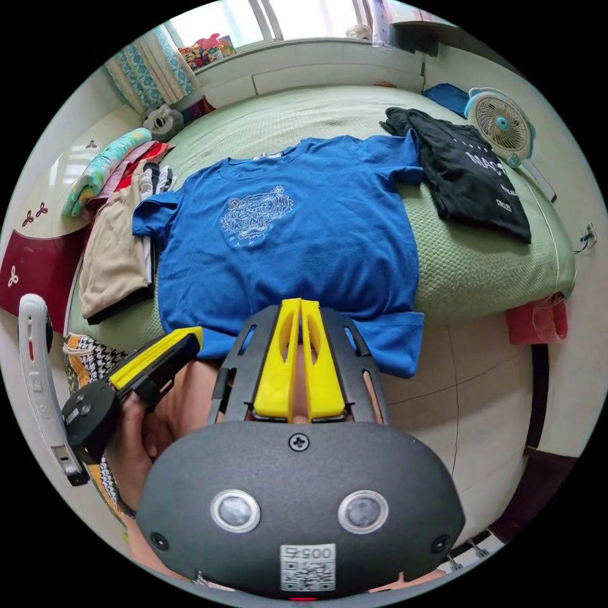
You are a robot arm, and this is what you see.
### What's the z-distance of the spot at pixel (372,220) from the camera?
8.0 inches

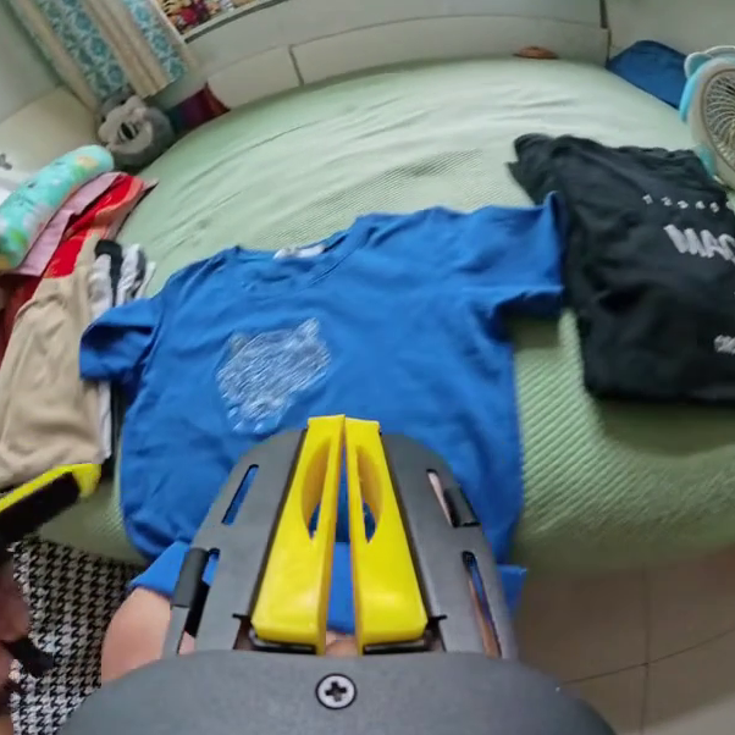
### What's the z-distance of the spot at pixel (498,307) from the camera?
10.4 inches

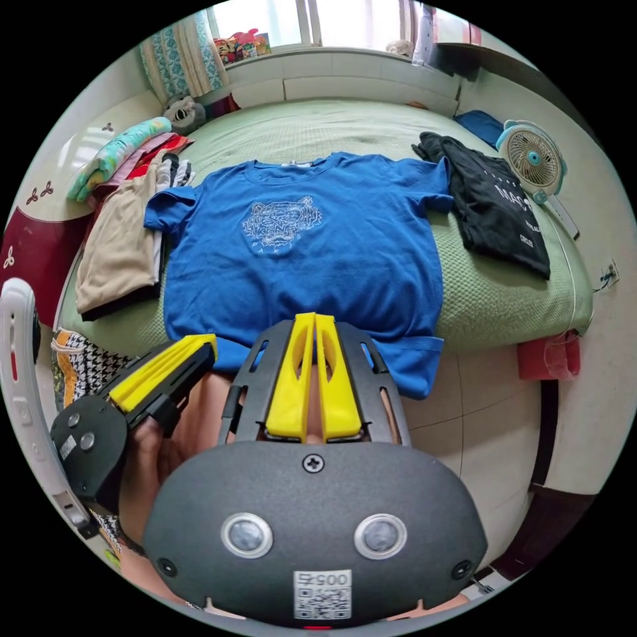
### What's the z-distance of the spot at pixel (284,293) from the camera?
8.5 inches

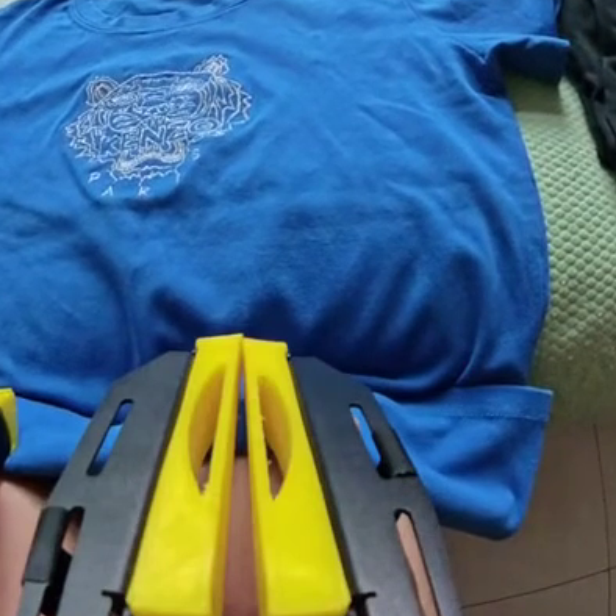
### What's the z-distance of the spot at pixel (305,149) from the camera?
9.2 inches

